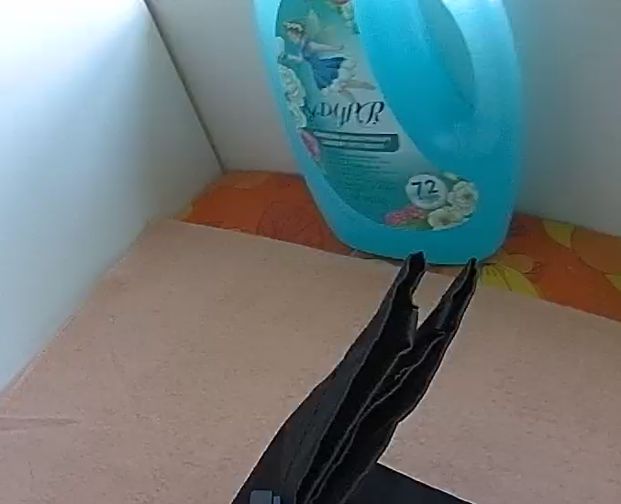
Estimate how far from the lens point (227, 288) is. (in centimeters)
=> 43.6
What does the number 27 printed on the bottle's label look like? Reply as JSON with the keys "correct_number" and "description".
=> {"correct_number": "72", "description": "The label says 72, not 27; it is in dark digits on a pale round patch beside some flowers."}
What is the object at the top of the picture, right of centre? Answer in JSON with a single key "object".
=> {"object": "a turquoise plastic bottle with a built-in handle and a floral label"}
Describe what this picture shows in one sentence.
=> A turquoise plastic bottle with a fairy and flowers on its label stands against a pale wall, on a light peach surface edged by an orange floral pattern, with a dark folded object in front of it.
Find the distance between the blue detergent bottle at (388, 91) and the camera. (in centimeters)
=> 32.4
